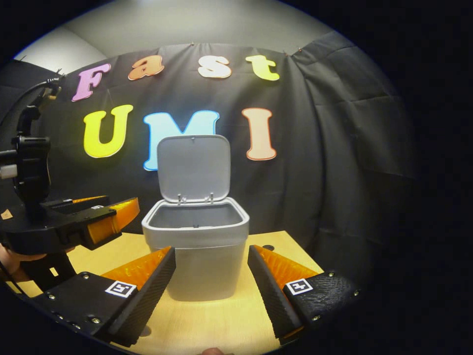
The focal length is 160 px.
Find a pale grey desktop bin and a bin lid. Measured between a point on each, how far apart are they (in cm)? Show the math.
Pale grey desktop bin: pixel (197, 221), depth ~ 43.7 cm
Bin lid: pixel (193, 156), depth ~ 40.9 cm
Offset in the image plane ~ 20.5 cm
Depth offset = 43.7 - 40.9 = 2.8 cm
Distance = sqrt(offset in the image plane**2 + depth offset**2) = sqrt(20.5**2 + 2.8**2) = 20.7 cm
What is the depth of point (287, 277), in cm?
8.0
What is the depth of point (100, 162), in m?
0.627
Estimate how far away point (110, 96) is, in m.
0.595
